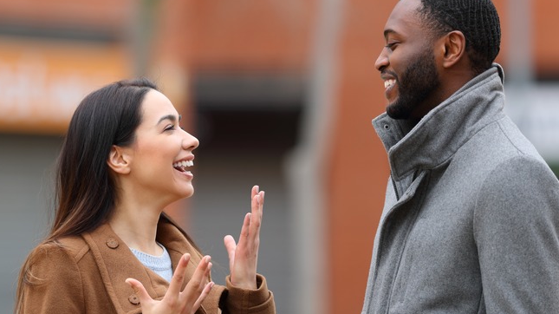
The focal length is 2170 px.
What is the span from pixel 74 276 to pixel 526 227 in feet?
5.42

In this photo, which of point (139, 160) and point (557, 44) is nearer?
point (139, 160)

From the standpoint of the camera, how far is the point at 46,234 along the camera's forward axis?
6908 mm

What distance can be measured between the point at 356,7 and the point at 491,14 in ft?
75.5

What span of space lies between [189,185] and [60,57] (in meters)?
22.1

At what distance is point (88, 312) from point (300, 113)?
25867 millimetres

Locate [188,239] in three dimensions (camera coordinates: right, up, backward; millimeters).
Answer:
(-303, -275, -7226)

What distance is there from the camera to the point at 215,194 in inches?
1273

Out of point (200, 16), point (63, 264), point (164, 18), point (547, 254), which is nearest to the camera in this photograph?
point (547, 254)

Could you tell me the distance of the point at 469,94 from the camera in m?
5.51

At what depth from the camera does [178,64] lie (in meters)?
30.2

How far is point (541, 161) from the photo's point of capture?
16.9ft

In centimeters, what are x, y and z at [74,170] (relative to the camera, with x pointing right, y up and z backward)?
(-63, -4, -664)

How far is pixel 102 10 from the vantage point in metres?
29.3

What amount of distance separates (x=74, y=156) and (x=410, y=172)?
1.36 metres

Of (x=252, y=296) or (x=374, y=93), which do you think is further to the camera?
(x=374, y=93)

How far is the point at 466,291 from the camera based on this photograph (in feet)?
17.3

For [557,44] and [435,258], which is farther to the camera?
[557,44]

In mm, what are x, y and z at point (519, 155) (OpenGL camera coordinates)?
(573, 3, -5182)

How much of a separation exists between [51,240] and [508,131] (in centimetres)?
156

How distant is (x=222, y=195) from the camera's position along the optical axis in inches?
1276

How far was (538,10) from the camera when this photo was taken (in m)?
29.3

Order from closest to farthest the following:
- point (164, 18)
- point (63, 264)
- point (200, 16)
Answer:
1. point (63, 264)
2. point (164, 18)
3. point (200, 16)
